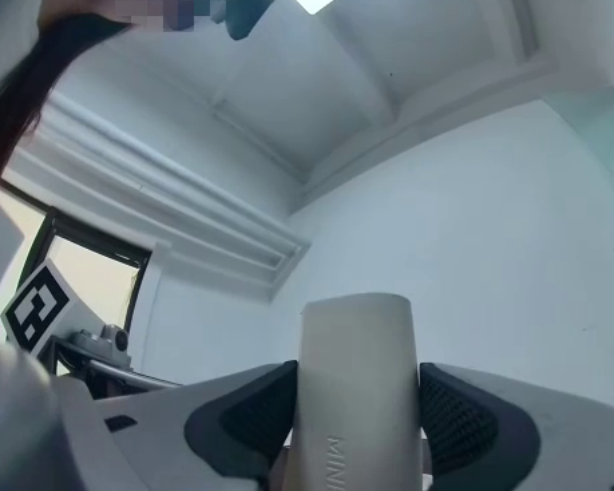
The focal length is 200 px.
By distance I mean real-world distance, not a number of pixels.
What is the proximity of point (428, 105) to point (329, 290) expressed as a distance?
2276 millimetres

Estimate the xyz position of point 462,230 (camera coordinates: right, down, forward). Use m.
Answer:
(0.849, -0.098, 0.913)

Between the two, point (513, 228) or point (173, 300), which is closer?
point (513, 228)

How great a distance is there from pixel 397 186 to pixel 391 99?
4.717ft

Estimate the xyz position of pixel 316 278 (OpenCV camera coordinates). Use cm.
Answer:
(7.4, 28.0, 168.6)

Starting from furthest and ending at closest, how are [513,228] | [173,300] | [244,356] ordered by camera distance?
[244,356], [173,300], [513,228]

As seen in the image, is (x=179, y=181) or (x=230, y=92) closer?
(x=179, y=181)

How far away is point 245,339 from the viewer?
1.77 meters

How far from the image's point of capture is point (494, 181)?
85.9cm

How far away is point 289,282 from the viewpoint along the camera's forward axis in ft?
6.42

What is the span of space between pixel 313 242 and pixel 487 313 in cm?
152.0

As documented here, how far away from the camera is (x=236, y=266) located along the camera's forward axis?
1995mm

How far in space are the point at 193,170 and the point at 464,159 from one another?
233.4 centimetres

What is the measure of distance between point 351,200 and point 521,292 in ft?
4.82

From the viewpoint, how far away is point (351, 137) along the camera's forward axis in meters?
2.51

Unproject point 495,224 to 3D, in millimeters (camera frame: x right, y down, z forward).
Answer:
(978, -136, 779)

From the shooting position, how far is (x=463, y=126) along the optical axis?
117.6 cm

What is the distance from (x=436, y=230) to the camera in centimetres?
103.5

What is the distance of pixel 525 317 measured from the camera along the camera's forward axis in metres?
0.52

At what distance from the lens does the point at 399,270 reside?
112.2 cm

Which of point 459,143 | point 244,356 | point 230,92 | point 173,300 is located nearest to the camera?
point 459,143

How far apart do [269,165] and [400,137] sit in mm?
1656

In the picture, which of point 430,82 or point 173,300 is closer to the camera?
point 173,300
